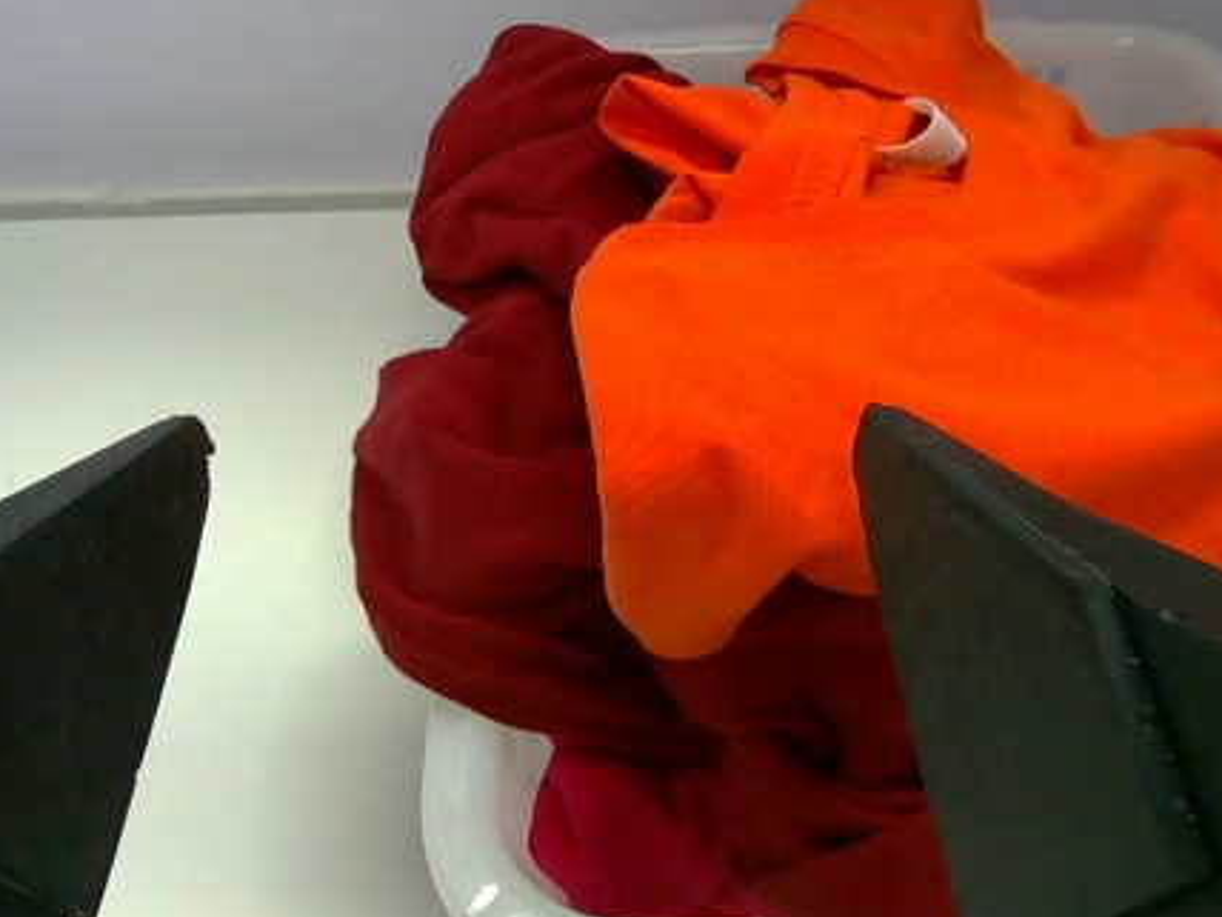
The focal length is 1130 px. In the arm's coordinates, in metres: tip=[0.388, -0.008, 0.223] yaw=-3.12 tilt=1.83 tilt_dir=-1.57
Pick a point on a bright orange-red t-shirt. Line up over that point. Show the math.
Bright orange-red t-shirt: pixel (992, 318)
Where the gripper would land: (582, 911)
Offset right in the picture ≈ 0.083 m
Offset up in the picture ≈ 0.060 m
Picture right, in the arm's axes = (cos(yaw), sin(yaw)) = (cos(-3.12), sin(-3.12)) = (-1.000, -0.022)
Picture up, in the arm's axes = (-sin(yaw), cos(yaw)) = (0.022, -1.000)
Move = offset right * picture right + offset up * picture up = 0.083 * (-1.000, -0.022) + 0.060 * (0.022, -1.000) = (-0.082, -0.062) m
New position = tip + move = (0.388, -0.008) + (-0.082, -0.062) = (0.306, -0.070) m
Distance to move = sqrt((-0.082)^2 + (-0.062)^2) = 0.103 m
Lined up before the move (within 0.02 m)? 0.103 >= 0.02, so no
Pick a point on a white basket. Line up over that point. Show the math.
White basket: pixel (478, 847)
Where the gripper would land: (582, 911)
Offset right in the picture ≈ -0.018 m
Offset up in the picture ≈ 0.000 m
Picture right, in the arm's axes = (cos(yaw), sin(yaw)) = (cos(-3.12), sin(-3.12)) = (-1.000, -0.022)
Picture up, in the arm's axes = (-sin(yaw), cos(yaw)) = (0.022, -1.000)
Move = offset right * picture right + offset up * picture up = -0.018 * (-1.000, -0.022) + 0.000 * (0.022, -1.000) = (0.018, 0.000) m
New position = tip + move = (0.388, -0.008) + (0.018, 0.000) = (0.406, -0.008) m
Distance to move = sqrt(0.018^2 + 0.000^2) = 0.018 m
Lined up before the move (within 0.02 m)? 0.018 < 0.02, so yes
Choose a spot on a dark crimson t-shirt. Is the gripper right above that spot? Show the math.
Dark crimson t-shirt: pixel (506, 461)
Where the gripper would land: (582, 911)
Offset right in the picture ≈ -0.011 m
Offset up in the picture ≈ 0.058 m
Picture right, in the arm's axes = (cos(yaw), sin(yaw)) = (cos(-3.12), sin(-3.12)) = (-1.000, -0.022)
Picture up, in the arm's axes = (-sin(yaw), cos(yaw)) = (0.022, -1.000)
Move = offset right * picture right + offset up * picture up = -0.011 * (-1.000, -0.022) + 0.058 * (0.022, -1.000) = (0.012, -0.058) m
New position = tip + move = (0.388, -0.008) + (0.012, -0.058) = (0.400, -0.066) m
Distance to move = sqrt(0.012^2 + (-0.058)^2) = 0.059 m
Lined up (within 0.02 m)? 0.059 >= 0.02, so no
